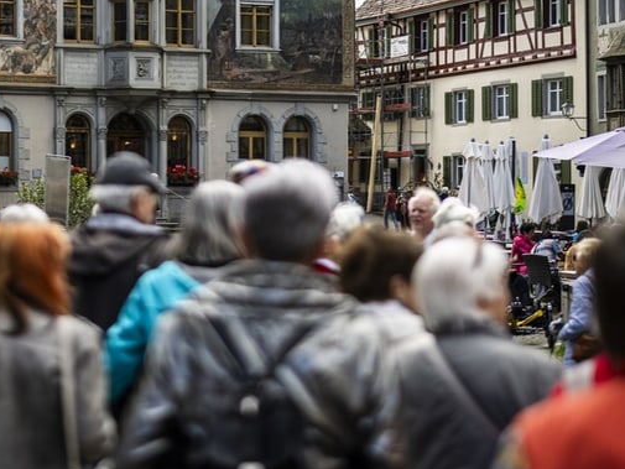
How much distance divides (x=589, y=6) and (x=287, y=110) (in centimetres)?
926

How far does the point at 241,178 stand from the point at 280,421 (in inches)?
154

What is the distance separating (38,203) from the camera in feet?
112

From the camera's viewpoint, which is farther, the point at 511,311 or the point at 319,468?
the point at 511,311

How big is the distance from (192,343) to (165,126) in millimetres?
38455

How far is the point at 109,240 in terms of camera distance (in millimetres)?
6854

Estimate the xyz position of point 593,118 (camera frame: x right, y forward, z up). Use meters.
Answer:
(7.74, 47.69, 3.21)

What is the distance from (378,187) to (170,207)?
1091 inches

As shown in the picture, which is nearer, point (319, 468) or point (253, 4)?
point (319, 468)

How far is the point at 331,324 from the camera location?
4.07m

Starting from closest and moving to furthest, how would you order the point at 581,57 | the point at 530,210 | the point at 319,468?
1. the point at 319,468
2. the point at 530,210
3. the point at 581,57

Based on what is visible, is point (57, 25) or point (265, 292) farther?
point (57, 25)

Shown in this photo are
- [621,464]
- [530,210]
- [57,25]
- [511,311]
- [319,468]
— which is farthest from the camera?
[57,25]

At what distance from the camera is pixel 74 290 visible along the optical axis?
22.5ft

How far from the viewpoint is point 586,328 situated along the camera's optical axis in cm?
968

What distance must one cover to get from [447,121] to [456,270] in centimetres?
5713

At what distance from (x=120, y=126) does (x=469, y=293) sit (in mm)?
38345

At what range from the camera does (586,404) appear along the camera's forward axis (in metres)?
2.80

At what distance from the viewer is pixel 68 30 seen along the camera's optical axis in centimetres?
4166

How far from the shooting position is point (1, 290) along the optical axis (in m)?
5.00

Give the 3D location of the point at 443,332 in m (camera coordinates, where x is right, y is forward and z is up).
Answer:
(0.35, 4.63, -0.26)

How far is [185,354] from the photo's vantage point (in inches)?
157

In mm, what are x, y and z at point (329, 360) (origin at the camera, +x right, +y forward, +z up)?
(40, 4017, -295)
